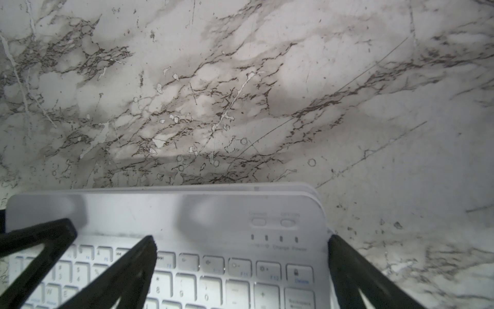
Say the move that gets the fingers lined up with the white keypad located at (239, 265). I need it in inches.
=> Move 0.1 inches to the left and 0.4 inches down.
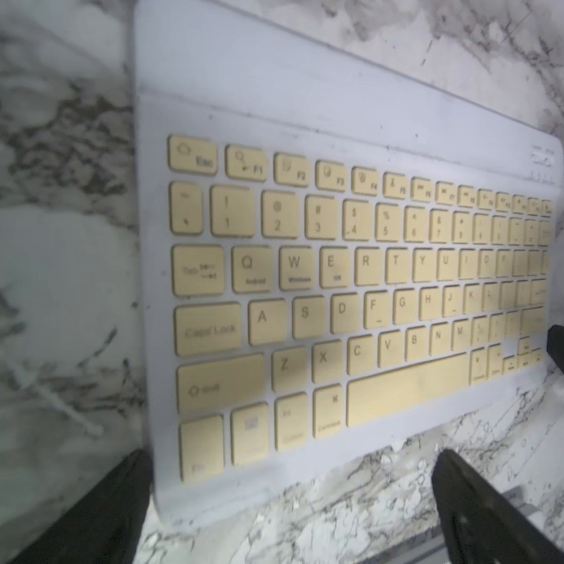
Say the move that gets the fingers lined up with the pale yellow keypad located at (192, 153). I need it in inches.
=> Move 1.1 inches to the left and 3.1 inches up.
